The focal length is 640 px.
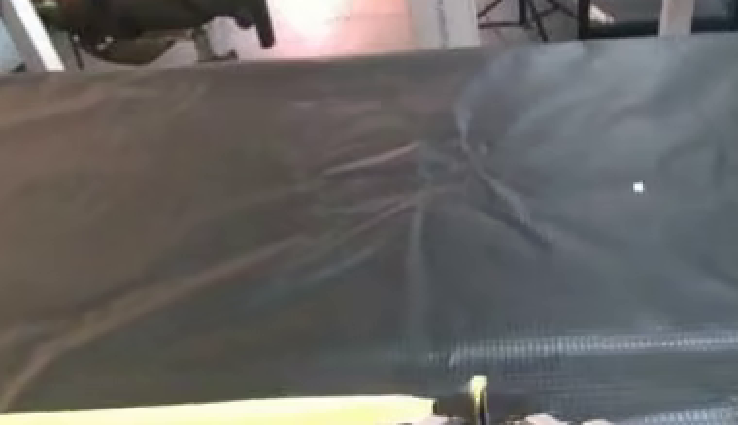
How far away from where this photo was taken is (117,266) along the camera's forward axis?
0.333 meters

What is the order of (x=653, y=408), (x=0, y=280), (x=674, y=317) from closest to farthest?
(x=653, y=408)
(x=674, y=317)
(x=0, y=280)

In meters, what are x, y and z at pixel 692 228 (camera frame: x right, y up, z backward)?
(0.147, -0.007, -0.276)

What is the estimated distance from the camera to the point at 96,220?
0.371 metres

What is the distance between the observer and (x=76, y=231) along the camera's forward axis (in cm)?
36.6

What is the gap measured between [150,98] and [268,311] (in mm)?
261

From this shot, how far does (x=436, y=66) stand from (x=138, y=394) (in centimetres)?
28.8

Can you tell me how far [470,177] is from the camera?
0.337m

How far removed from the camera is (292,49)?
261.9 centimetres

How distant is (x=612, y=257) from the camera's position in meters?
0.271

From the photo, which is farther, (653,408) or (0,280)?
(0,280)

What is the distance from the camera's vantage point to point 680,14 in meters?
1.226

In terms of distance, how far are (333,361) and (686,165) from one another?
0.202m

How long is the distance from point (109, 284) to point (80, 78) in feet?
0.896

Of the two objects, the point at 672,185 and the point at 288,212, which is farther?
the point at 288,212

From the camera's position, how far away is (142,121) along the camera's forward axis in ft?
1.500

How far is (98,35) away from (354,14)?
1233 mm

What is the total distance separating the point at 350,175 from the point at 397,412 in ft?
0.493

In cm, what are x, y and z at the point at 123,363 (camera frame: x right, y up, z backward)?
(-10.3, -6.4, -27.9)

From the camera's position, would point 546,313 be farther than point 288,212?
No

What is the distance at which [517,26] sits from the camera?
2.205 metres

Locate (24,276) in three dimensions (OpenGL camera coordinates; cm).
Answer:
(-17.2, -3.3, -34.2)

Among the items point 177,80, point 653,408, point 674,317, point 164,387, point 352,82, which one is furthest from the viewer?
point 177,80
